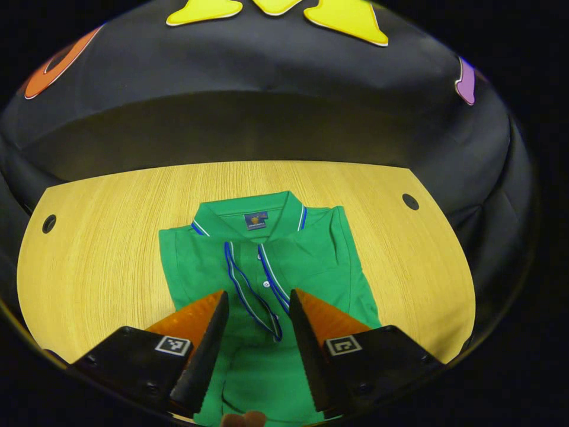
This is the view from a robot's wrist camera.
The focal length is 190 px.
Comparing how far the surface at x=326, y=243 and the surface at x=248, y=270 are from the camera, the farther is the surface at x=326, y=243.
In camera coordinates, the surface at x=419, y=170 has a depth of 0.465 m.
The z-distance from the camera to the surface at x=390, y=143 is 0.379 m.
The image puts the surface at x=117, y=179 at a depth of 0.275 m.
